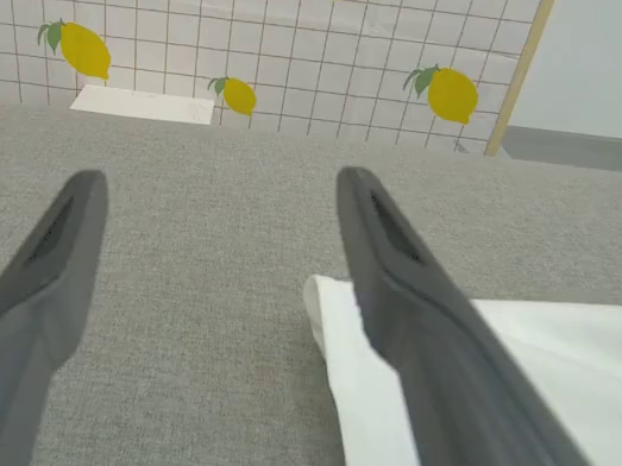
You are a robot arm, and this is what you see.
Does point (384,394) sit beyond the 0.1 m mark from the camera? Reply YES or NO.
YES
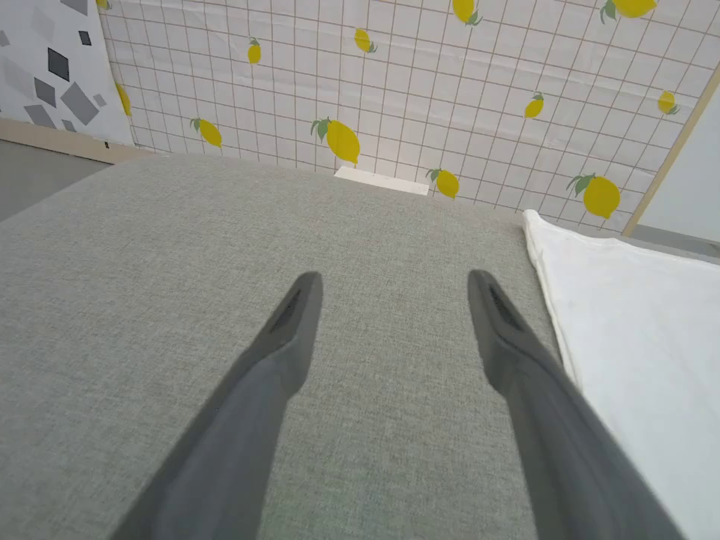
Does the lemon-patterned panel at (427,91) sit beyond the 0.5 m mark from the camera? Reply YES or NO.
YES
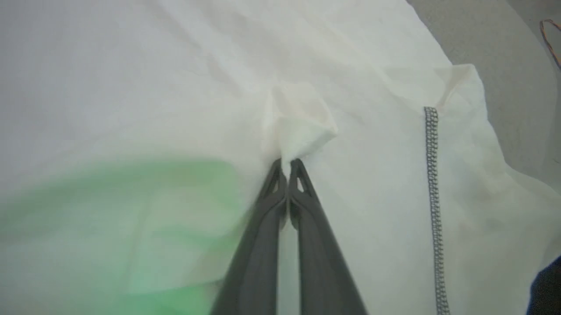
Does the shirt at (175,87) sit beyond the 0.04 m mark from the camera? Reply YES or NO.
YES
